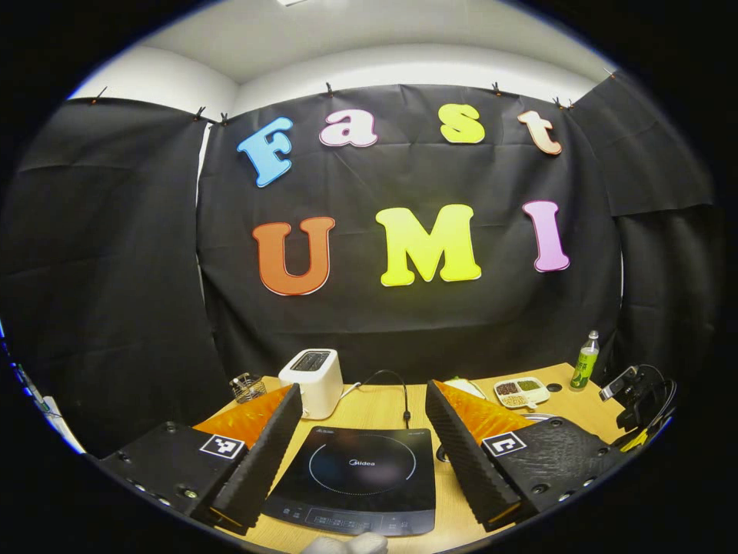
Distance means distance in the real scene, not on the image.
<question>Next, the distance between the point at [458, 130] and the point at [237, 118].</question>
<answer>1029 millimetres</answer>
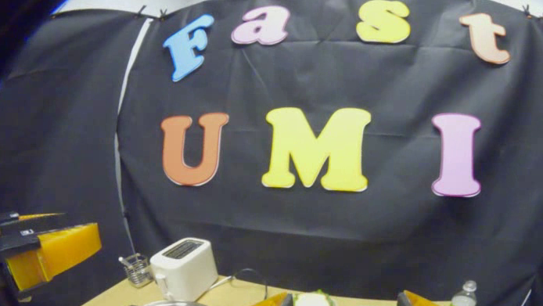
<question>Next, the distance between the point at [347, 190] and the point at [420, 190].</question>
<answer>237 millimetres</answer>
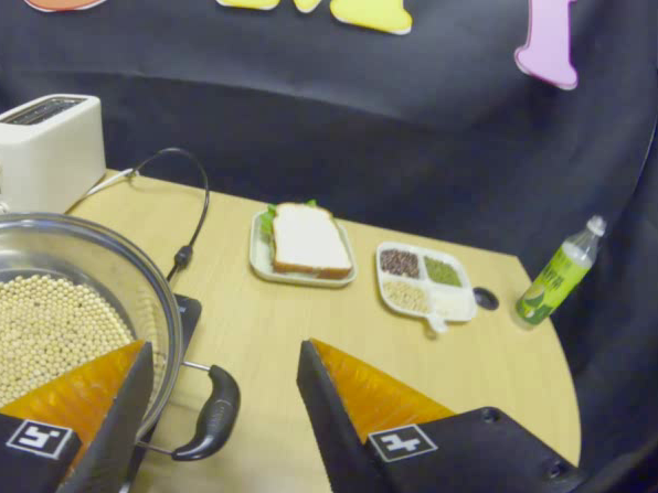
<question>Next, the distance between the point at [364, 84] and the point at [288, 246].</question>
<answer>368 millimetres</answer>
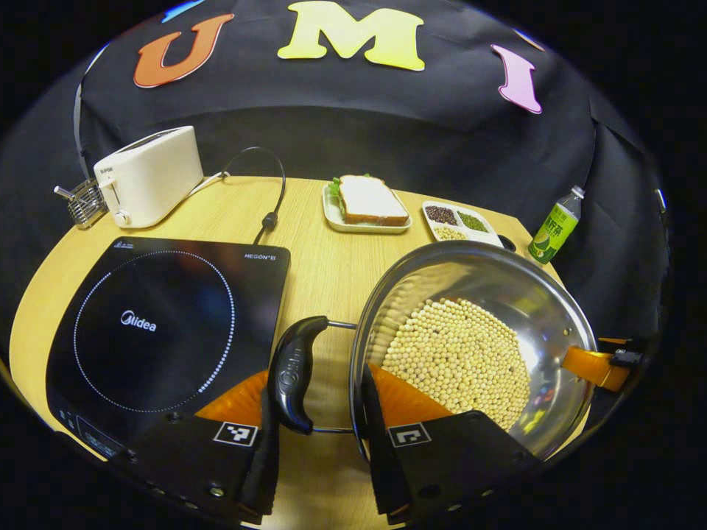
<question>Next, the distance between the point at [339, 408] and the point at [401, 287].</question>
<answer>135 millimetres</answer>
